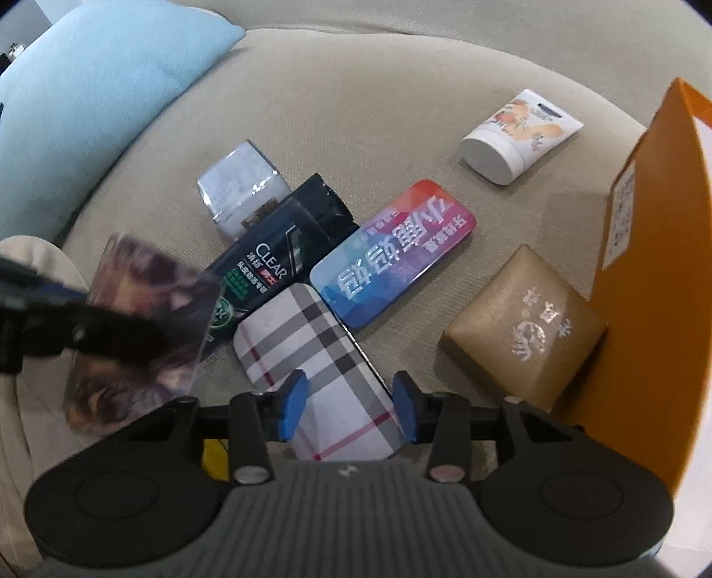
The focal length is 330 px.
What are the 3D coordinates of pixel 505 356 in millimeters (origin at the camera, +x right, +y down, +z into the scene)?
(58, 21, 120)

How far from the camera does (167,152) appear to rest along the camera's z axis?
0.256 metres

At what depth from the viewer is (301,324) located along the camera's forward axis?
0.166 meters

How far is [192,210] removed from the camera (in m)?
0.223

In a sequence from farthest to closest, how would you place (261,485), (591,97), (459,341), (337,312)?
(591,97)
(337,312)
(459,341)
(261,485)

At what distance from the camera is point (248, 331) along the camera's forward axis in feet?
0.559

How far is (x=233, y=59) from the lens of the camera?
0.298 metres

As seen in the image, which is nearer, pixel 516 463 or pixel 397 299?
pixel 516 463

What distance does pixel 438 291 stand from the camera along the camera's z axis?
0.173m

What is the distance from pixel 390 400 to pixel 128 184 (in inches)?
12.27

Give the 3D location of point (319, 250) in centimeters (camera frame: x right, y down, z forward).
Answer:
(-2.0, -2.8, 17.4)

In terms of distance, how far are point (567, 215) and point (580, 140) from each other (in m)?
0.082

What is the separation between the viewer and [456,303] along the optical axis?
0.169m

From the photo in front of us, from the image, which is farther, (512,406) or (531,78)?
(531,78)

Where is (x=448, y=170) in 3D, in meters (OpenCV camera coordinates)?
(0.058, -0.084, 0.194)

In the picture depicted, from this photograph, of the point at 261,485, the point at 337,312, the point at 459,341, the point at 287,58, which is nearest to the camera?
the point at 261,485

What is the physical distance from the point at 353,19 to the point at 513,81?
0.233m

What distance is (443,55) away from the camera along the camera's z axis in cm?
24.3

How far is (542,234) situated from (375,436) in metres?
0.147

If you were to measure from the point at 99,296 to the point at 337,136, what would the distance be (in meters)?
0.188

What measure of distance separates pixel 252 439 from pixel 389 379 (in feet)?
0.343

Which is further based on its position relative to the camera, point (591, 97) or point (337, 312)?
point (591, 97)

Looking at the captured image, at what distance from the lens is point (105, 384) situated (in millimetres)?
92
